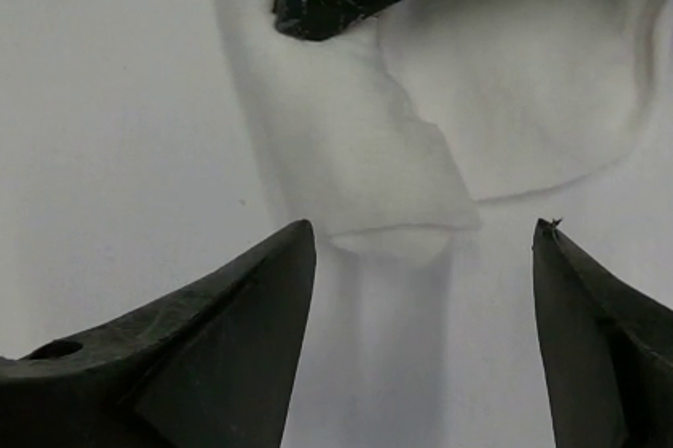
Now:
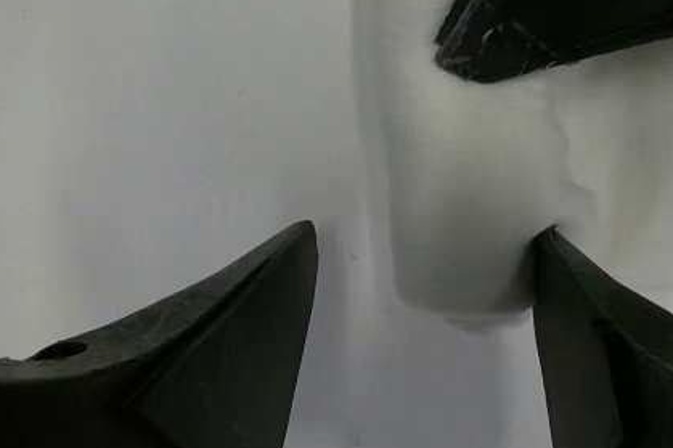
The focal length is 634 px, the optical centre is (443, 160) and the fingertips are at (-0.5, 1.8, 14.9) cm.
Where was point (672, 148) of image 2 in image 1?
[491, 70]
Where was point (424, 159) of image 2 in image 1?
[282, 105]
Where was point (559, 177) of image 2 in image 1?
[406, 115]
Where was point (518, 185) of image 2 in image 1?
[373, 122]
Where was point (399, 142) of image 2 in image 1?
[260, 95]
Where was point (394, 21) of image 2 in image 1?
out of view
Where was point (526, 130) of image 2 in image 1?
[363, 75]
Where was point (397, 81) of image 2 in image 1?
[246, 46]
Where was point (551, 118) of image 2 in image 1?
[383, 63]
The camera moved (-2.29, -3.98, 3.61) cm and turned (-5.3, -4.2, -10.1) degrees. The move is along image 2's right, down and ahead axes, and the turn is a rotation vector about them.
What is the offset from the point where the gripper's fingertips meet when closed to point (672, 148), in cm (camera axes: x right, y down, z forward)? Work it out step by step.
Same point in image 1: (491, 70)
Lens distortion: small
With the camera's turn undone = (491, 70) rotated by (5.3, 4.2, 10.1) degrees = (560, 23)
Shift in y = 23 − 148 = -125 px
Pixels from centre = 23 − 160 = -137 px
Depth = (focal length × move down − pixels from centre × move ahead) / shift = (634 × (-3.98) − (-137) × 3.61) / (-125) = (-2523.32 − (-494.57)) / (-125) = -2028.75 / (-125) = 16.2 cm
Right of the camera = (x − centre x) × depth / focal length = (672 − 443) × 16.2 / 634 = 5.9 cm
Down from the camera = (y − centre y) × depth / focal length = (148 − 160) × 16.2 / 634 = -0.3 cm
Offset = (right, down, depth) − fingertips = (5.9, -0.3, 16.2) − (-0.5, 1.8, 14.9) = (6.4, -2.1, 1.3) cm
Would closing now pinch that exact spot? no
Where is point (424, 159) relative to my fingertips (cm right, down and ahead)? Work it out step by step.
Same point in image 1: (282, 105)
Lens distortion: small
With the camera's turn undone = (282, 105) rotated by (5.3, 4.2, 10.1) degrees = (346, 23)
Shift in y = 23 − 159 = -136 px
Pixels from centre = 23 − 160 = -137 px
Depth = (focal length × move down − pixels from centre × move ahead) / shift = (634 × (-3.98) − (-137) × 3.61) / (-136) = (-2523.32 − (-494.57)) / (-136) = -2028.75 / (-136) = 14.9 cm
Right of the camera = (x − centre x) × depth / focal length = (424 − 443) × 14.9 / 634 = -0.4 cm
Down from the camera = (y − centre y) × depth / focal length = (159 − 160) × 14.9 / 634 = 0.0 cm
Offset = (right, down, depth) − fingertips = (-0.4, 0.0, 14.9) − (-0.5, 1.8, 14.9) = (0.1, -1.8, 0.0) cm
Would closing now pinch that exact spot? maybe
